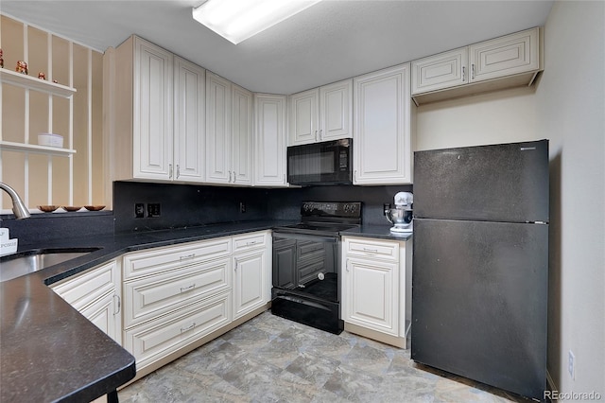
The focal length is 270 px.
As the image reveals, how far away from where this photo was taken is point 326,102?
8.57ft

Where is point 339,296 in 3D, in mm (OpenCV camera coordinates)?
(312, 794, 2250)

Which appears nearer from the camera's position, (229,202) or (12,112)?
(12,112)

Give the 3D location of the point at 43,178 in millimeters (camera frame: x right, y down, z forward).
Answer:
(-1775, -159, 1850)

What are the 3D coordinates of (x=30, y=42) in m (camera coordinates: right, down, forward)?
(-1.90, -1.12, 1.89)

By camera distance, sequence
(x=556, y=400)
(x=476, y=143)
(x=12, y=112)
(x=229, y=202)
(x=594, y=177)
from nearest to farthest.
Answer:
(x=594, y=177), (x=556, y=400), (x=12, y=112), (x=476, y=143), (x=229, y=202)

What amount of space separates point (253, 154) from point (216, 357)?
6.01 ft

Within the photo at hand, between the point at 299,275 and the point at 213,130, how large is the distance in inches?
59.2

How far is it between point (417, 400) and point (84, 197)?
2.64m

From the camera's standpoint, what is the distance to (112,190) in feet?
6.60

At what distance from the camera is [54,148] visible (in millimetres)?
1672

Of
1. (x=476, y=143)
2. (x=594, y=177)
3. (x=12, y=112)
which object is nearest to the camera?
(x=594, y=177)

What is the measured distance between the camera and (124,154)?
1.88 m

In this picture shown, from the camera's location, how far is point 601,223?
39.8 inches

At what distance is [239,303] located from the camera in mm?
2301

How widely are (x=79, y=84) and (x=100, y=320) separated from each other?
1.79 metres

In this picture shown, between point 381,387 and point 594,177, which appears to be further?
point 381,387

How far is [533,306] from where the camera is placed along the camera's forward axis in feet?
4.79

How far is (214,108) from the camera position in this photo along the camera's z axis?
238 centimetres

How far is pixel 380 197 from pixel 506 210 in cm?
120

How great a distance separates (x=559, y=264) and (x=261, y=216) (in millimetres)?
2691

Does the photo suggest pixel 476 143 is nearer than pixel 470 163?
No

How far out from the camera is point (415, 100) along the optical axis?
2.35 meters
